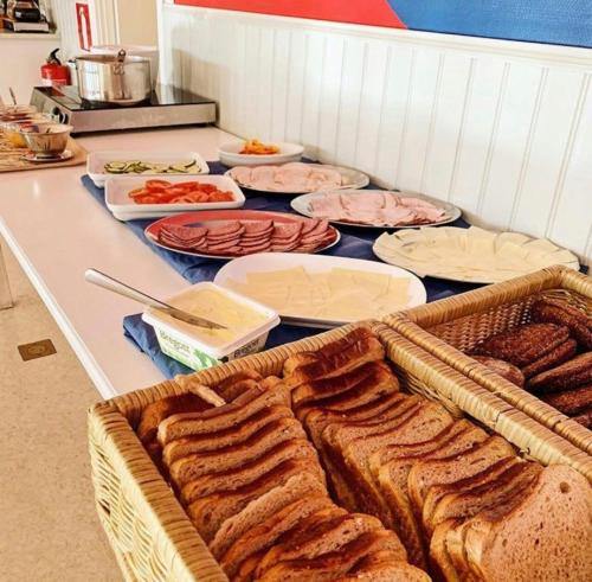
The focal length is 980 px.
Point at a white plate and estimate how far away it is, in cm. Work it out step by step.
Position in the image: (314, 267)
Edges: (222, 269), (423, 286)
Size in pixels = sqrt((423 - 222)**2 + (286 - 269)**2) = 202 px
True size ~ 27.5 cm
Distance = focal length * true size / size in pixels = 980 * 27.5 / 202 = 133.4 cm
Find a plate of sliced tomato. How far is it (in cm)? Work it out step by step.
Position in the image: (169, 196)
Edges: (105, 198), (242, 192)
Size in pixels = sqrt((242 - 105)**2 + (198 - 192)**2) = 137 px
True size ~ 22.5 cm
Distance = focal length * true size / size in pixels = 980 * 22.5 / 137 = 160.9 cm
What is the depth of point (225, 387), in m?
0.985
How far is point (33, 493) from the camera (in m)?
1.772
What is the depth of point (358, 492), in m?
0.956
